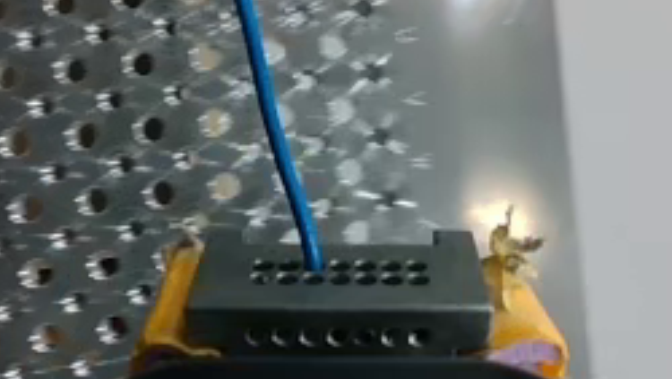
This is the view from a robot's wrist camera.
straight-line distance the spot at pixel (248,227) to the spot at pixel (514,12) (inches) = 4.3
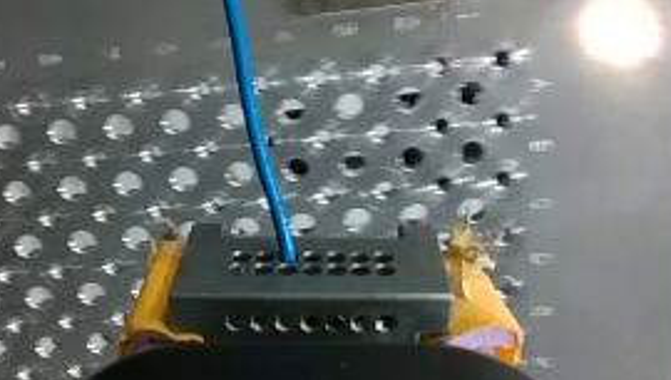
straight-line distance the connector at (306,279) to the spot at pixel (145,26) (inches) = 6.3
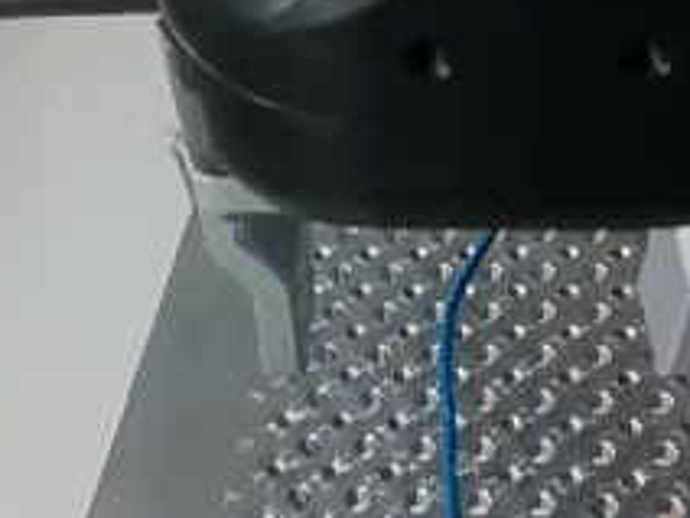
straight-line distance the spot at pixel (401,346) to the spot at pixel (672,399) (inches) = 3.9
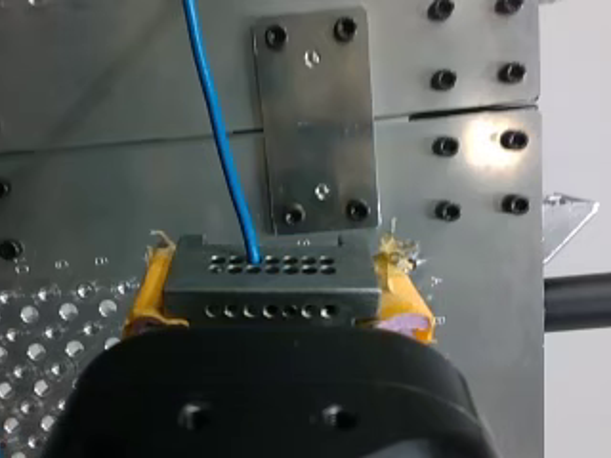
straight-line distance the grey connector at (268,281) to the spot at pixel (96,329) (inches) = 7.8
